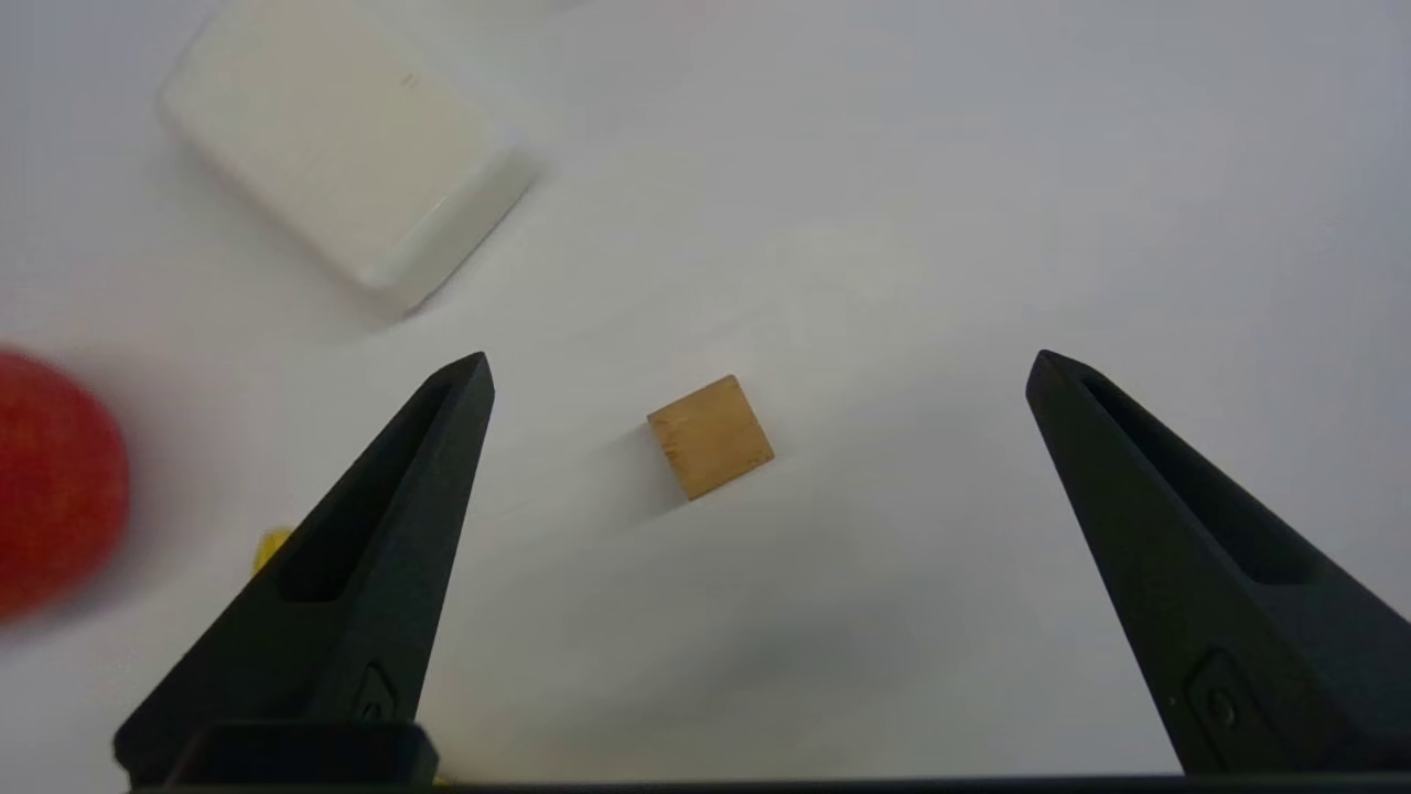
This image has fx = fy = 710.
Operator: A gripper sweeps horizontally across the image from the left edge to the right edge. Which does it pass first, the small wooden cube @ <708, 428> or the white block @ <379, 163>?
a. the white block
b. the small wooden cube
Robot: a.
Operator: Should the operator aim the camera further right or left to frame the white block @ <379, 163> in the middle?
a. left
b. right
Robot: a.
